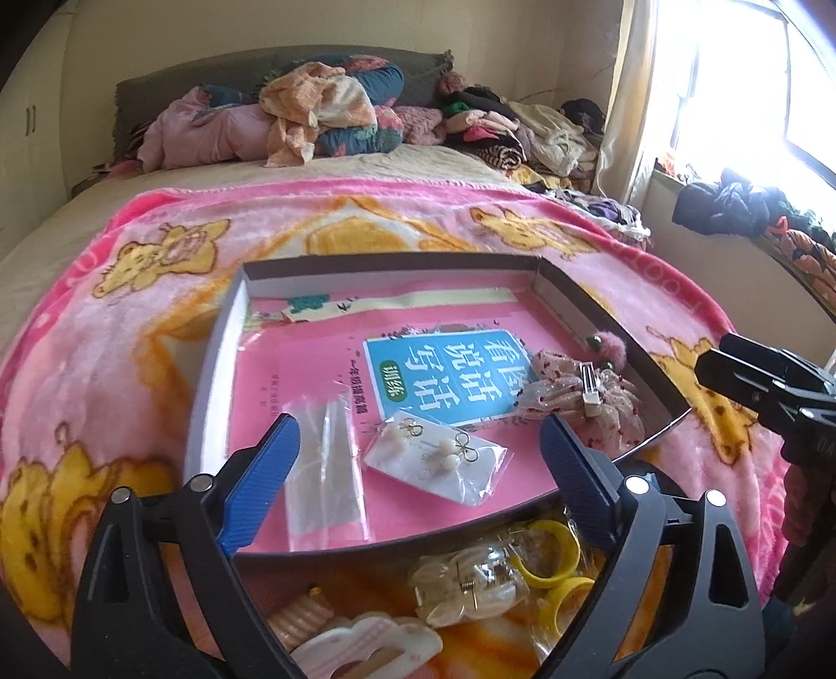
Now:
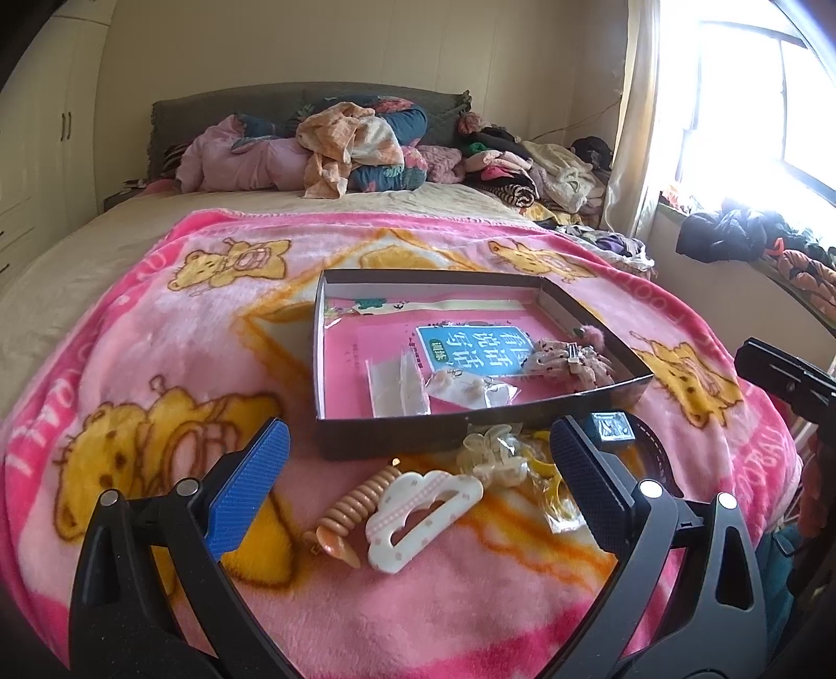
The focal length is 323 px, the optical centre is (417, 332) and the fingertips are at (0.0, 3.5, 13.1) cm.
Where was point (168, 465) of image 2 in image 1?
[67, 558]
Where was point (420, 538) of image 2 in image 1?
out of view
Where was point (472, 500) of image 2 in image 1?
[424, 659]
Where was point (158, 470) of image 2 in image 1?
[60, 563]
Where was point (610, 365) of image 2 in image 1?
[635, 393]
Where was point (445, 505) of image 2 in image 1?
[386, 668]
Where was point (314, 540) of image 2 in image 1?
out of view
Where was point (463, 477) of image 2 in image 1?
[413, 626]
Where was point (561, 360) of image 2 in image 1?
[573, 395]
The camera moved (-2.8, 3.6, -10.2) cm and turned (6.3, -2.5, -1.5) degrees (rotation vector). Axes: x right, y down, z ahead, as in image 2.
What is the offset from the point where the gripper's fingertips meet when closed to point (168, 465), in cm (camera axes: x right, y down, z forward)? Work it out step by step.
Same point in image 1: (67, 558)
Lens distortion: too large to triangulate
Depth ≈ 15.0 cm
Right of the camera ≈ -16.2 cm
Down from the camera ≈ 8.6 cm
From the fingertips = (right, down, depth) - fingertips = (-16.2, 8.6, 15.0) - (0.0, 3.5, 13.1) = (-16.2, 5.1, 1.9) cm
If I closed now, would that point be between the fingertips? no
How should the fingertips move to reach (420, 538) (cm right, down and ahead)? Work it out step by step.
Same point in image 1: out of view, so can't triangulate
Depth ≈ 13.9 cm
Right of the camera ≈ 0.2 cm
Down from the camera ≈ 10.4 cm
From the fingertips = (right, down, depth) - fingertips = (0.2, 10.4, 13.9) - (0.0, 3.5, 13.1) = (0.2, 6.9, 0.8) cm
If I closed now, would that point be between the fingertips? no
